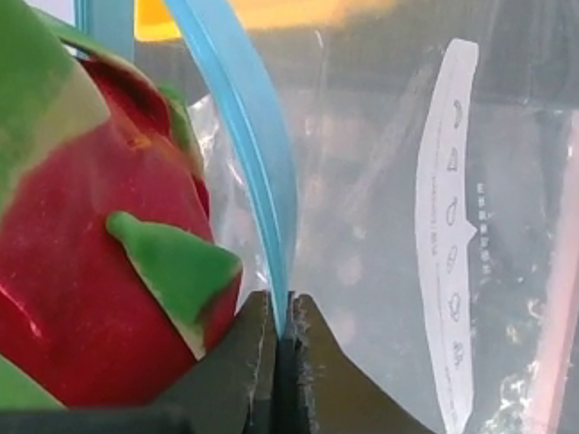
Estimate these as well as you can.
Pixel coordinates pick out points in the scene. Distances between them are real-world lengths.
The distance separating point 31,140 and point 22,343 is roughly 0.027 metres.
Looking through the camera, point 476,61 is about 0.362 metres away.
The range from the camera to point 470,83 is 0.366 metres.
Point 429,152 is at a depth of 0.391 metres.
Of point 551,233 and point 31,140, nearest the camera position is point 31,140.
